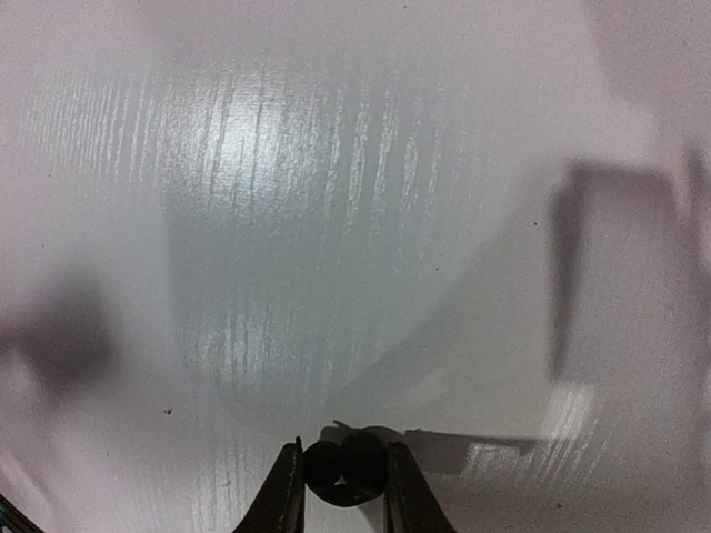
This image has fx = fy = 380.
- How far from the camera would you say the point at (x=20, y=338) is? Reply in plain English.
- It's 12.9 cm away.
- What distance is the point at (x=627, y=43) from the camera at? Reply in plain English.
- I'd say 6.6 cm.
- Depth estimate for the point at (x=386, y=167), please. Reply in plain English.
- Maybe 8.5 cm.
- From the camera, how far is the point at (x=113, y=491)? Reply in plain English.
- It's about 13.4 cm away.
